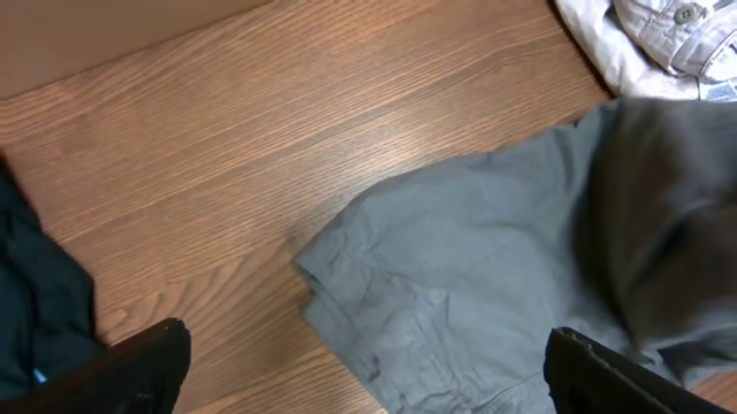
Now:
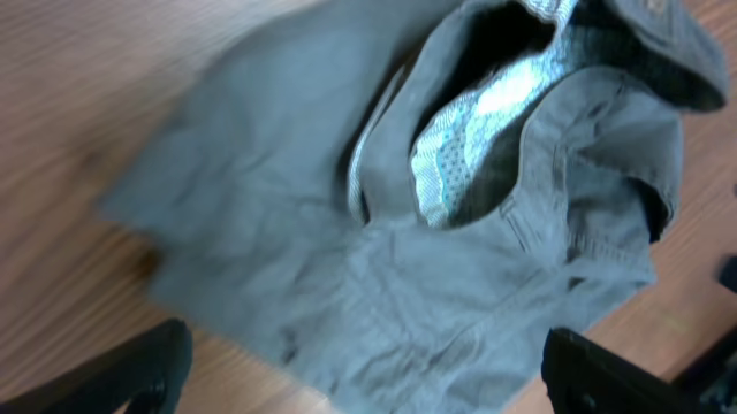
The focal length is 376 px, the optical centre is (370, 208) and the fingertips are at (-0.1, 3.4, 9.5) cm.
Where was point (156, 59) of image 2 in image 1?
[330, 195]
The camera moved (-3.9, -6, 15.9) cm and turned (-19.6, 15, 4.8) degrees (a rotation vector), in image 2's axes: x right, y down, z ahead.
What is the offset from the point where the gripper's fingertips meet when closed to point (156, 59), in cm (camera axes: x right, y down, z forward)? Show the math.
Same point in image 1: (330, 195)
Lens distortion: small
With the camera's turn undone = (330, 195) rotated by (19.6, -15, -4.8) degrees = (210, 61)
Disparity in x = 210 − 156 = 54 px
Pixels from centre = 210 − 370 = -160 px
Depth = (focal length × move right − pixels from centre × move ahead) ÷ disparity = (376 × (-3.9) − (-160) × 15.9) ÷ 54 = (-1466.4 − (-2544)) ÷ 54 = 1077.6 ÷ 54 = 20.0 cm
Right of the camera ≈ -11.5 cm
Down from the camera ≈ -8.1 cm
Offset = (right, down, depth) − fingertips = (-11.5, -8.1, 20.0) − (-0.1, 3.4, 9.5) = (-11.4, -11.5, 10.5) cm
Would closing now pinch that exact spot? no
